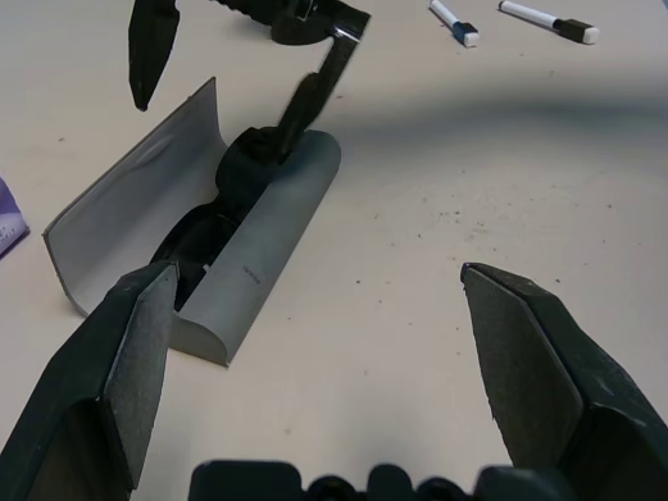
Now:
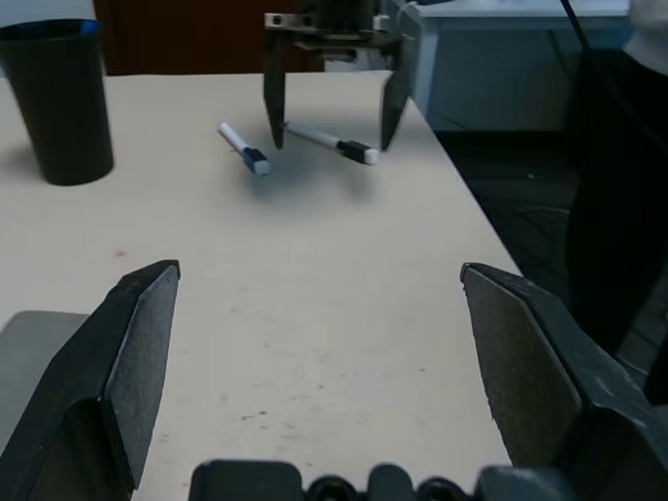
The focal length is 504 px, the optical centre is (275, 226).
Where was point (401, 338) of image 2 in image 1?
[594, 184]
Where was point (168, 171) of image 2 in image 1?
[380, 38]
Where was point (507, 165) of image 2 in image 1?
out of view
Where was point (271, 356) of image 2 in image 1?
[468, 180]
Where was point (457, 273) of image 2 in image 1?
[667, 142]
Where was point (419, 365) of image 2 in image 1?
[609, 205]
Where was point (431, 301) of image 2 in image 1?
[632, 161]
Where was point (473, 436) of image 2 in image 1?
[652, 259]
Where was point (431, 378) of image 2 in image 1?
[619, 215]
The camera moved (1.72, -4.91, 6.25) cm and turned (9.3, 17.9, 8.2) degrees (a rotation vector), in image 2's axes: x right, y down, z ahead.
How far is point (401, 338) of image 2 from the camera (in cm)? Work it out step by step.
Match in image 1: (594, 184)
Lens distortion: small
Without the rotation = (594, 184) rotated by (-9.3, -17.9, -8.2) degrees = (402, 238)
Shift in y = 238 - 338 = -100 px
Pixels from centre = 238 - 226 = 12 px
Depth = (focal length * move down - pixels from centre * move ahead) / shift = (504 * (-4.91) - 12 * 6.25) / (-100) = (-2474.64 - 75) / (-100) = -2549.64 / (-100) = 25.5 cm
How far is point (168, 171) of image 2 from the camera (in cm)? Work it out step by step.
Match in image 1: (380, 38)
Lens distortion: small
Without the rotation = (380, 38) rotated by (-9.3, -17.9, -8.2) degrees = (199, 127)
Shift in y = 127 - 171 = -44 px
Pixels from centre = 127 - 226 = -99 px
Depth = (focal length * move down - pixels from centre * move ahead) / shift = (504 * (-4.91) - (-99) * 6.25) / (-44) = (-2474.64 - (-618.75)) / (-44) = -1855.89 / (-44) = 42.2 cm
